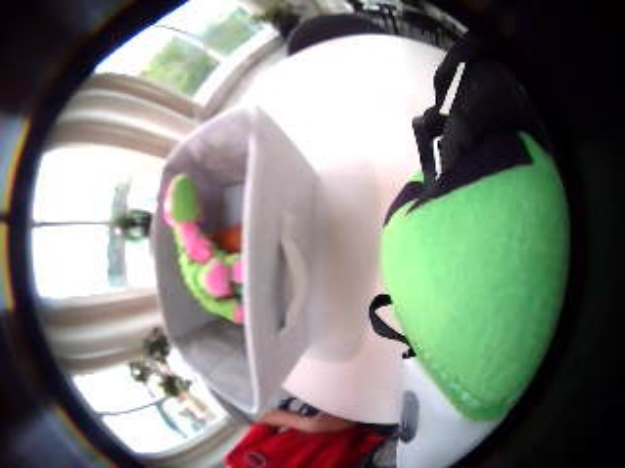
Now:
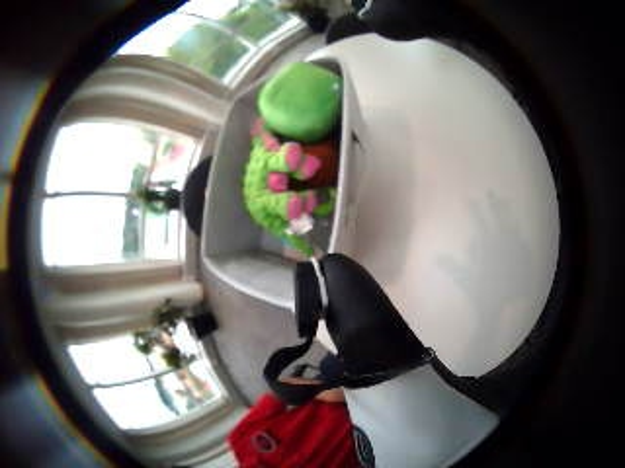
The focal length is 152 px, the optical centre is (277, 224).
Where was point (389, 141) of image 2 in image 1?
[357, 206]
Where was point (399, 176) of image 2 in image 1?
[365, 255]
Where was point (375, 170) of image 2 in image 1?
[337, 246]
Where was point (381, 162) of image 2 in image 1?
[345, 236]
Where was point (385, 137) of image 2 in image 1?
[352, 200]
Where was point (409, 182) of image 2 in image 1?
[377, 262]
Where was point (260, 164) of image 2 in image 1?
[191, 275]
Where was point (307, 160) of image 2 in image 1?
[238, 277]
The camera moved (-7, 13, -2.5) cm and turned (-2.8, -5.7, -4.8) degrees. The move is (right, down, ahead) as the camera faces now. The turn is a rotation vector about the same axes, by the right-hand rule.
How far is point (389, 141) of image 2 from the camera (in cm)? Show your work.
Same point in image 1: (357, 206)
Lens distortion: too large to triangulate
Estimated depth ≈ 21.7 cm
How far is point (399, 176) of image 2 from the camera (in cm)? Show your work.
Same point in image 1: (365, 255)
Lens distortion: too large to triangulate
Estimated depth ≈ 21.0 cm
